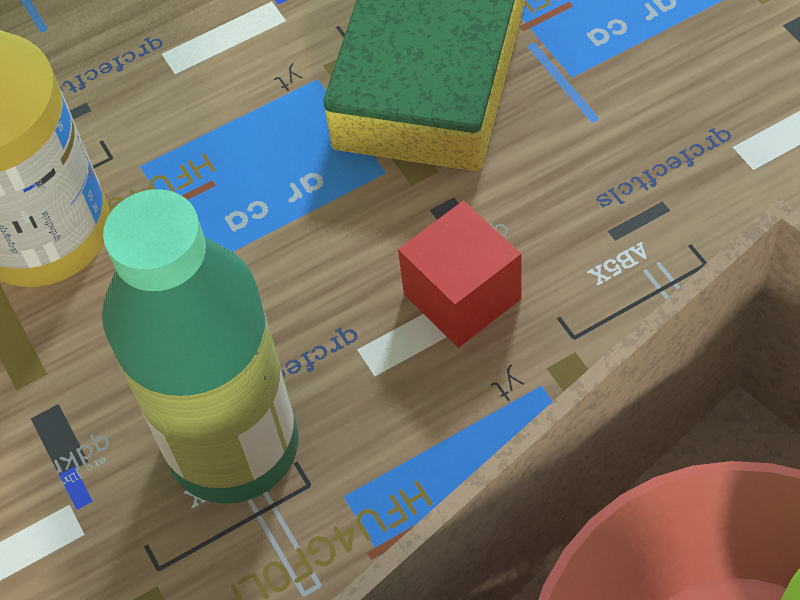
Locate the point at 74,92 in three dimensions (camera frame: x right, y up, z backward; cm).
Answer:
(-15.2, 9.7, -69.6)

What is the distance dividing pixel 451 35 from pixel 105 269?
18.2 centimetres

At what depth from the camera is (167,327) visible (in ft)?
1.57

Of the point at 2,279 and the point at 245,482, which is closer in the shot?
the point at 245,482

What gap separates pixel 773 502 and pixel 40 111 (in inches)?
12.01

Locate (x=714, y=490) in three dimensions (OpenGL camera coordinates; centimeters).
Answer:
(9.9, -6.0, -47.0)

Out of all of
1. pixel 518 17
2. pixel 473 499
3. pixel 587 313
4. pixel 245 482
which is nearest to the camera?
pixel 473 499

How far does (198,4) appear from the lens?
71.9cm

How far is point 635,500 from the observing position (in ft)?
1.52

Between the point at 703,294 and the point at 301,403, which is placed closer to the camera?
the point at 703,294

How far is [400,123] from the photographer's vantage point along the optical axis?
0.64m

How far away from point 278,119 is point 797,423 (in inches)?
10.53

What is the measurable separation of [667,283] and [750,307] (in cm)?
9.0

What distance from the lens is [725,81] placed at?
67.2 centimetres

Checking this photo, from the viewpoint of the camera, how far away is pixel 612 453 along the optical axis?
0.52 m

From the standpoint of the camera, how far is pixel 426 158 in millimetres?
654

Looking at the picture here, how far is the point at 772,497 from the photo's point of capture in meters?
0.47
